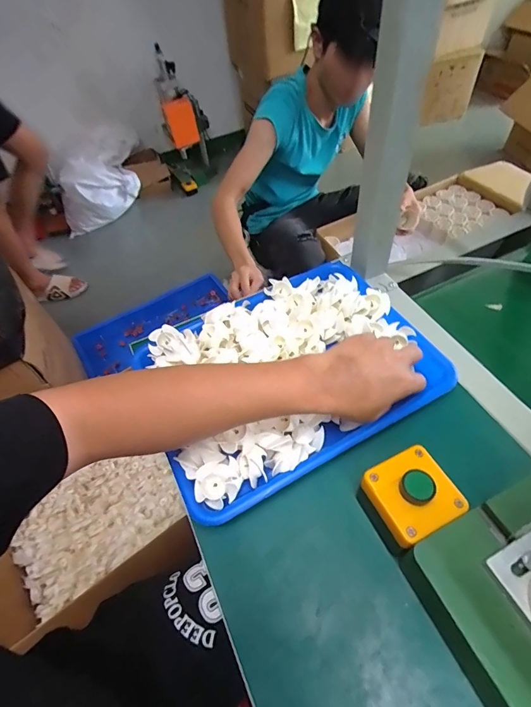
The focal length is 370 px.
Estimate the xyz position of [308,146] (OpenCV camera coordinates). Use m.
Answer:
(0.129, -0.630, 1.136)

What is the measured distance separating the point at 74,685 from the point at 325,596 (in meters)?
0.347

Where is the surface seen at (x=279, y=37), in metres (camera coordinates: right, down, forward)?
(0.071, -1.569, 1.858)

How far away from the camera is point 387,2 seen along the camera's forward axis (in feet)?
1.137

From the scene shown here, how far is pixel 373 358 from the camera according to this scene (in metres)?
0.361

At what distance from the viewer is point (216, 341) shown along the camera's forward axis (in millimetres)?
458

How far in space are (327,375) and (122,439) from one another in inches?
7.25

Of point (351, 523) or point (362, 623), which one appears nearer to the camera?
point (362, 623)

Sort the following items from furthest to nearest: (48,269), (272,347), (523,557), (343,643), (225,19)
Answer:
1. (225,19)
2. (48,269)
3. (272,347)
4. (343,643)
5. (523,557)

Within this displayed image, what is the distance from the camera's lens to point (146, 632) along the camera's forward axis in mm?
472

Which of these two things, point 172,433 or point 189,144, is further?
point 189,144

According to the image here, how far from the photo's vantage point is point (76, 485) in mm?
969

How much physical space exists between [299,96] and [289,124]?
7.5 cm

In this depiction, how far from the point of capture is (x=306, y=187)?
1.282 meters

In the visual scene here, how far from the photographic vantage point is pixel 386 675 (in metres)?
0.303

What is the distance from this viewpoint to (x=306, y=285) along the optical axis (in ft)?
1.707

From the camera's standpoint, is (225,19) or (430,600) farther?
(225,19)

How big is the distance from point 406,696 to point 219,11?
107.91 inches

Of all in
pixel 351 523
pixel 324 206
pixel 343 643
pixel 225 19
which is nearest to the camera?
pixel 343 643

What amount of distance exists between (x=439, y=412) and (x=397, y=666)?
0.246m

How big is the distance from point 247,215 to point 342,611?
1242 mm

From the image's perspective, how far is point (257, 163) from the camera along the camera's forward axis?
107.2 cm

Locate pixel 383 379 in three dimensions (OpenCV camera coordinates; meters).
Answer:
(0.111, 0.024, 0.352)
